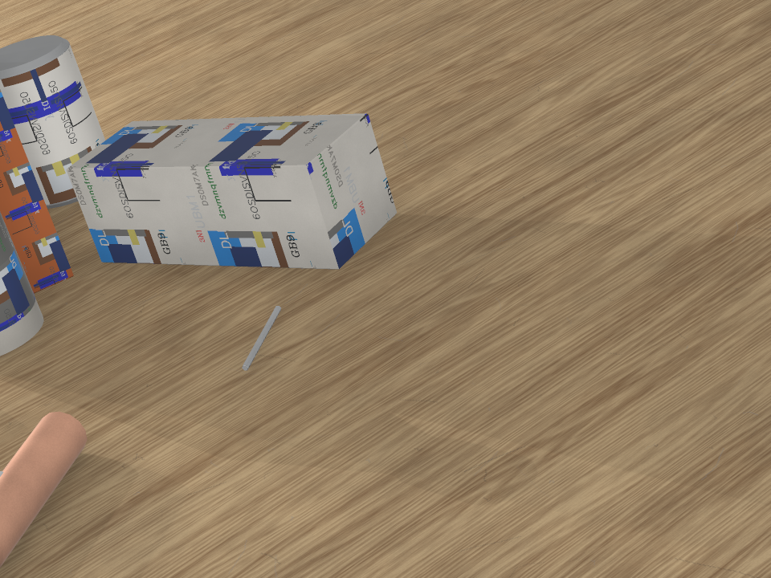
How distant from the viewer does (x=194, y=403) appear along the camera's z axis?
2.967 ft

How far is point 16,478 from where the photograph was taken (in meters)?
0.83

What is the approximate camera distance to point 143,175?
3.438 ft

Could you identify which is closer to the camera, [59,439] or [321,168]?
[59,439]

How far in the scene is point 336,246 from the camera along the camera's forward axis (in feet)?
3.29

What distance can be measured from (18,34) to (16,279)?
0.74 metres

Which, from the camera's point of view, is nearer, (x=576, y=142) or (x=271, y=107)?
(x=576, y=142)

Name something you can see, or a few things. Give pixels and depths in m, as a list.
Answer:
- box [235, 191]: 1.014 m
- can [49, 111]: 1.194 m

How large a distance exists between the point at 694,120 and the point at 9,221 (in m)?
0.44

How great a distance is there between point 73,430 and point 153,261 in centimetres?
23.2

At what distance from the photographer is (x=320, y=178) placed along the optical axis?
986 millimetres

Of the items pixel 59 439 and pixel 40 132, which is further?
pixel 40 132

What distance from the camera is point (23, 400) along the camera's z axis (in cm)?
96.2

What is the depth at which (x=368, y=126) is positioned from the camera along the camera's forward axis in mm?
1025

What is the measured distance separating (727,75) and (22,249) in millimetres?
478

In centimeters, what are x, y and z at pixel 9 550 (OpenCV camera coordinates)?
(-18.2, 12.6, 80.6)

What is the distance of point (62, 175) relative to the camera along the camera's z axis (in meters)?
1.21

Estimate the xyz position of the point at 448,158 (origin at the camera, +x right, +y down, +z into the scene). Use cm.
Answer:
(4.2, -8.7, 111.2)
